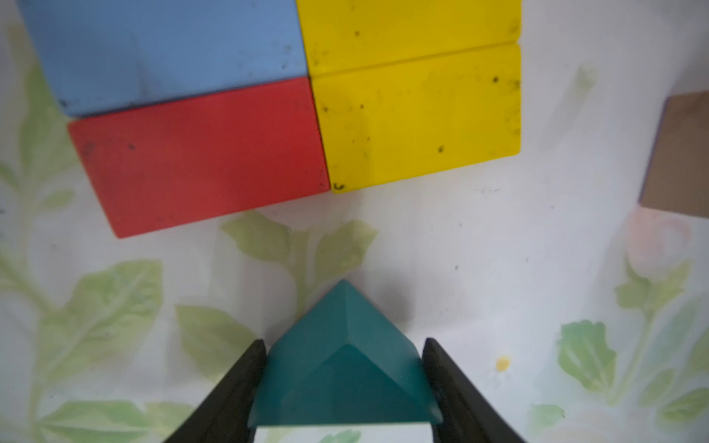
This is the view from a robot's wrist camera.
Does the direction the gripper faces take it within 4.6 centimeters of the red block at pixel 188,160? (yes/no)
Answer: no
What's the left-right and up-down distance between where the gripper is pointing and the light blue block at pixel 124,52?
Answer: left by 5.4 centimeters and up by 9.4 centimeters
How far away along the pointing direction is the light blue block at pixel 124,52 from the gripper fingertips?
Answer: 0.8 centimeters
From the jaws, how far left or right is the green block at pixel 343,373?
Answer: left by 0.1 centimeters
